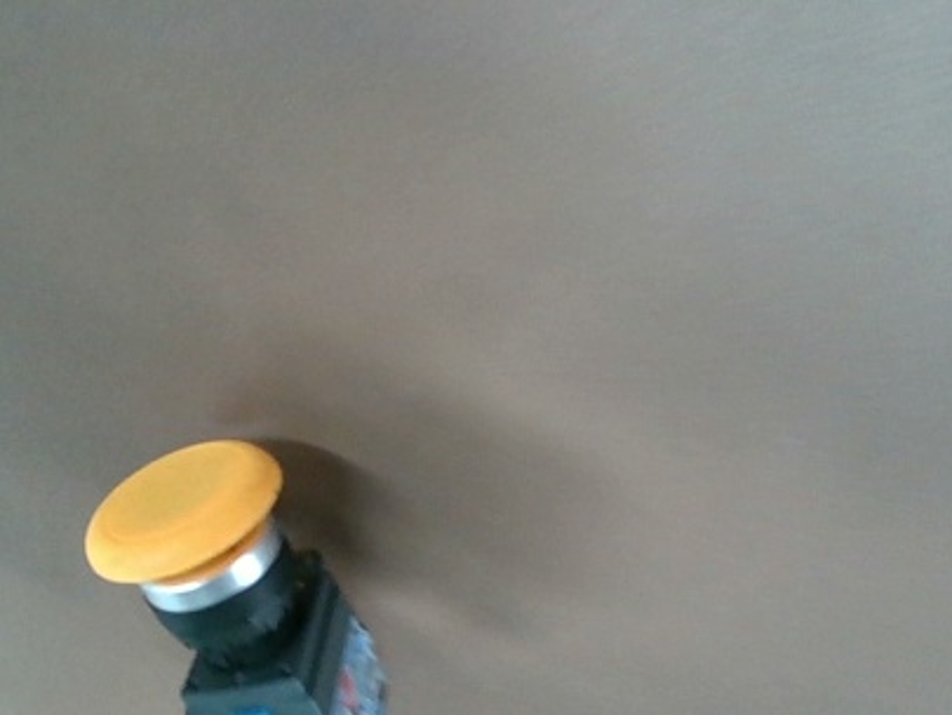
Need depth of the yellow-capped button from the camera. Roughly is fine. Use a full sentence.
Answer: The estimated depth of the yellow-capped button from the camera is 7 inches.
Is the breadth of the yellow-capped button smaller than 3 inches?
Answer: Yep
